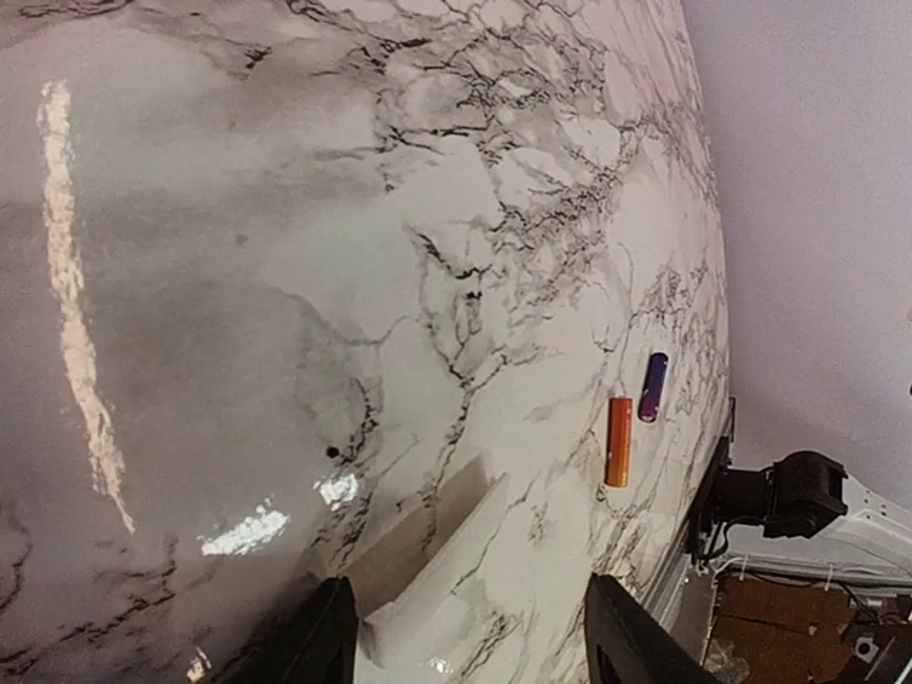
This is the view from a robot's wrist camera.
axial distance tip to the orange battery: 0.13m
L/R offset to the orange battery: right by 0.07m
